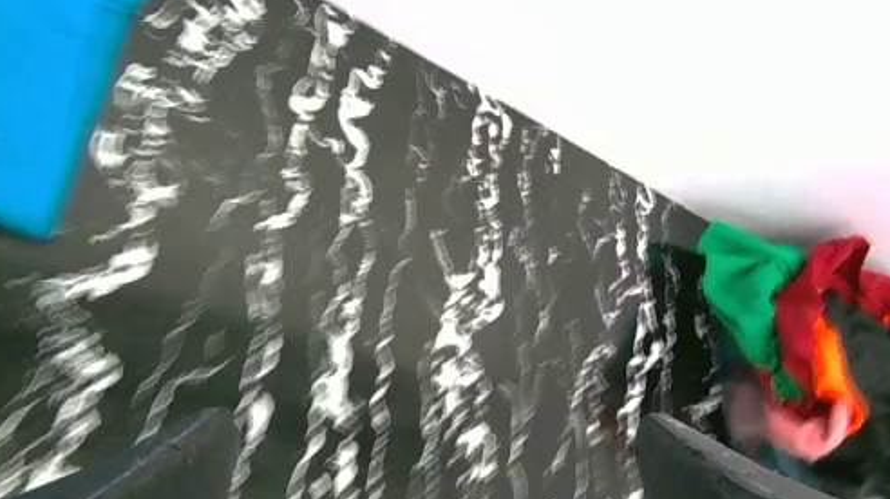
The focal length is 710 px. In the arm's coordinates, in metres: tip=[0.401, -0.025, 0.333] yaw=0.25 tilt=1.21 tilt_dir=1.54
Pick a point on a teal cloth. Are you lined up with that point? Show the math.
Teal cloth: pixel (0, 2)
Where the gripper would land if lowered straight down: (108, 484)
Gap right in the image ≈ -0.094 m
Gap up in the image ≈ 0.269 m
Image right, in the arm's axes = (cos(yaw), sin(yaw)) = (cos(0.25), sin(0.25)) = (0.969, 0.247)
Image up, in the arm's axes = (-sin(yaw), cos(yaw)) = (-0.247, 0.969)
Move = gap right × image right + gap up × image up = -0.094 × (0.969, 0.247) + 0.269 × (-0.247, 0.969) = (-0.158, 0.237) m
Target = tip + move = (0.401, -0.025) + (-0.158, 0.237) = (0.243, 0.212) m
Distance to move = √((-0.158)² + 0.237²) = 0.285 m
Lined up (within 0.02 m)? 0.285 ≥ 0.02, so no
